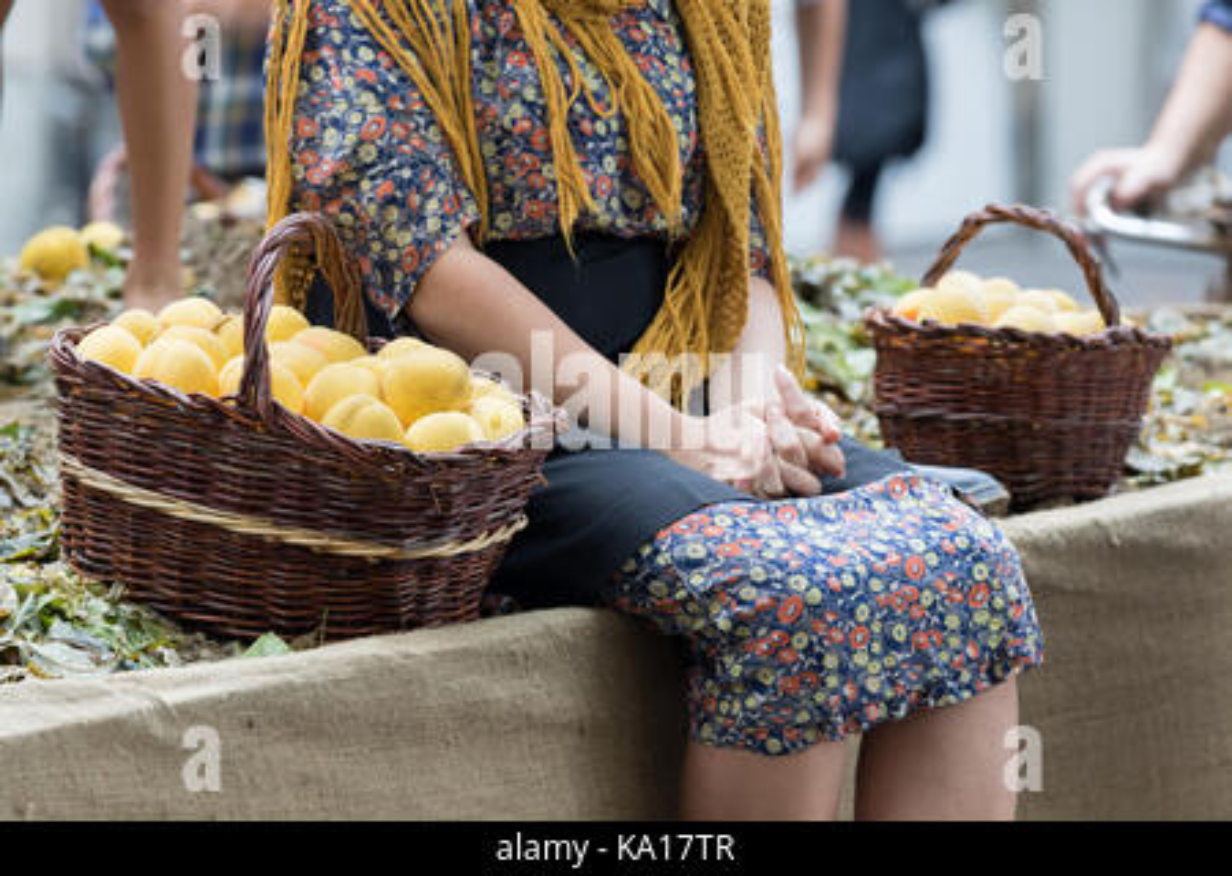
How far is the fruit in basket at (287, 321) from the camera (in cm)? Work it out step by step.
Edge pixels: (266, 323), (309, 323)
Real size ≈ 3.7 cm
Apparent size = 309 - 266 = 43 px
Focal length ≈ 4390 px
Depth = focal length * real size / apparent size = 4390 * 3.7 / 43 = 377.7 cm
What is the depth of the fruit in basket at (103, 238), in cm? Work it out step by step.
Edge pixels: (80, 234), (125, 234)
Real size ≈ 5.4 cm
Apparent size = 125 - 80 = 45 px
Depth = focal length * real size / apparent size = 4390 * 5.4 / 45 = 526.8 cm
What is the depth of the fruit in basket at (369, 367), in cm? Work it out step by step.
Edge pixels: (350, 360), (379, 377)
Real size ≈ 2.9 cm
Apparent size = sqrt((379 - 350)^2 + (377 - 360)^2) = 34 px
Depth = focal length * real size / apparent size = 4390 * 2.9 / 34 = 374.4 cm
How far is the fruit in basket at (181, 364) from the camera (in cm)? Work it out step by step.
Edge pixels: (135, 362), (218, 390)
Real size ≈ 7.3 cm
Apparent size = sqrt((218 - 135)^2 + (390 - 362)^2) = 88 px
Depth = focal length * real size / apparent size = 4390 * 7.3 / 88 = 364.2 cm
